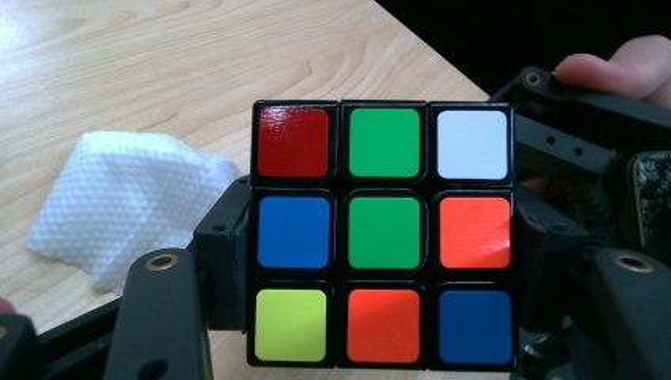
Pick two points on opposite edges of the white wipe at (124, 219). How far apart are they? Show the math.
Actual size ~ 7.1 cm
Edges: (90, 281), (170, 137)
Apparent size = sqrt((170 - 90)**2 + (281 - 137)**2) = 165 px
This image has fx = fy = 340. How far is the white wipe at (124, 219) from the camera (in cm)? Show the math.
Depth = focal length * actual size / apparent size = 340 * 7.1 / 165 = 14.6 cm
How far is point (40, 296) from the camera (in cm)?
13.7
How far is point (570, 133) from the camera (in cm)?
13.1
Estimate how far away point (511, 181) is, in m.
0.081
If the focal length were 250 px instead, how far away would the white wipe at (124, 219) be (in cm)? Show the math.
Depth = focal length * actual size / apparent size = 250 * 7.1 / 165 = 10.8 cm
